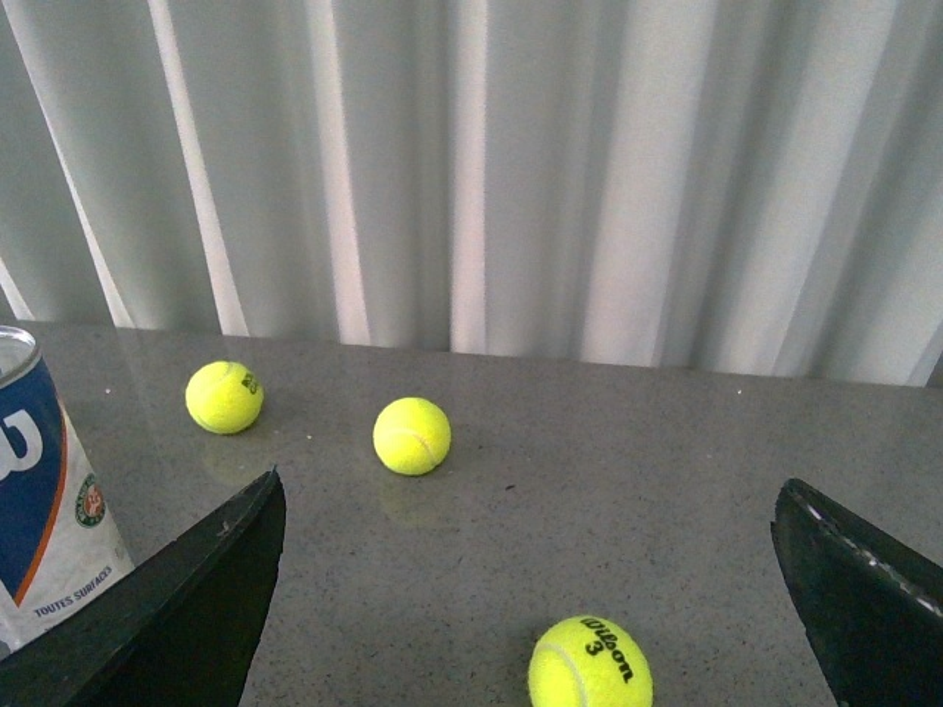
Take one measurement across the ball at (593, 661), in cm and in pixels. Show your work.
Physical size: about 6.2 cm
Edge pixels: (531, 661), (646, 661)
Size in pixels = 646 - 531 = 115 px
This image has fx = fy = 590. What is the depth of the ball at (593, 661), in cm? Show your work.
Distance from the camera = focal length * physical size / size in pixels = 590 * 6.2 / 115 = 31.8 cm
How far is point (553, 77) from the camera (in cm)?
56.3
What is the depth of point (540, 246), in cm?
65.4
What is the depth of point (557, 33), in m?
0.543
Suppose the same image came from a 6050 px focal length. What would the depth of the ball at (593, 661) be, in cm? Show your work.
Distance from the camera = focal length * physical size / size in pixels = 6050 * 6.2 / 115 = 326.2 cm
